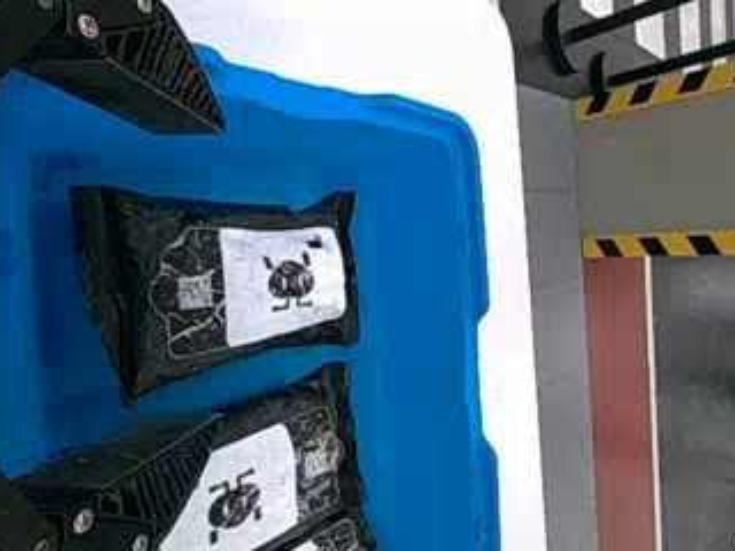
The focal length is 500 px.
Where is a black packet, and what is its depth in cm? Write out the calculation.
Pixel: (219, 281)
Edge pixels: (85, 293), (353, 281)
Size in the image = √((353 - 85)² + (293 - 281)²) = 268 px
Real size ≈ 12.9 cm
Distance from the camera = focal length × real size / size in the image = 500 × 12.9 / 268 = 24.1 cm
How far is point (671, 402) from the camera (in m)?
3.343
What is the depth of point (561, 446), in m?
2.145
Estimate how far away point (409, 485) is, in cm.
32.4
